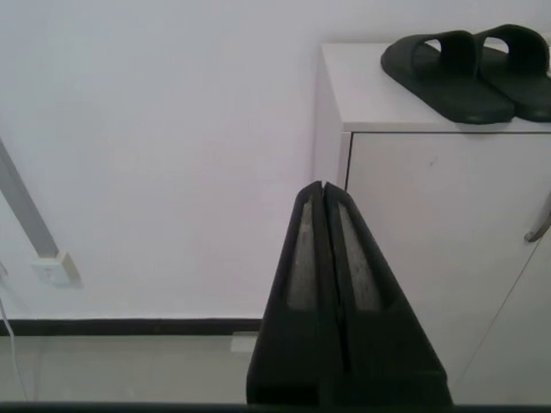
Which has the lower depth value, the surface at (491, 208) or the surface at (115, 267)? the surface at (491, 208)
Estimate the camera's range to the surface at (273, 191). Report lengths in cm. 56 cm
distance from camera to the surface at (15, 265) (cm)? 66 cm
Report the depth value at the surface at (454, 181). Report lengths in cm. 29 cm
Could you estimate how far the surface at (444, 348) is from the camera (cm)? 46 cm
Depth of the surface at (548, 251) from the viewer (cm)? 35 cm
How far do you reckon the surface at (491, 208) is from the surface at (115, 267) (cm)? 59 cm
